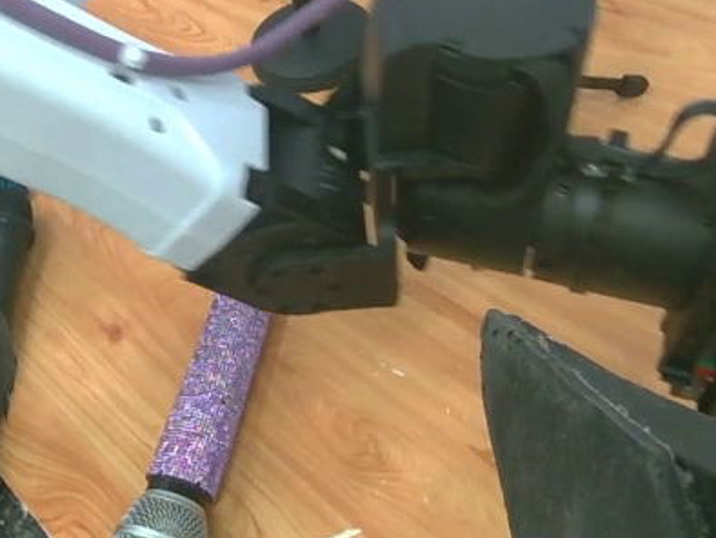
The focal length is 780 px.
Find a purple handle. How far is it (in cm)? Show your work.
Location: (193, 453)
Edges: (183, 385), (244, 407)
Apparent span = sqrt((244 - 183)**2 + (407 - 385)**2) = 65 px
Real span ~ 3.9 cm
Depth = focal length * real span / apparent span = 780 * 3.9 / 65 = 46.8 cm
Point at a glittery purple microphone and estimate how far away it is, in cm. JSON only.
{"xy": [160, 535], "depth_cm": 39.9}
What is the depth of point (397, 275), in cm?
29.4
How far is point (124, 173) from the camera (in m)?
0.262
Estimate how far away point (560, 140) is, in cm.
25.3
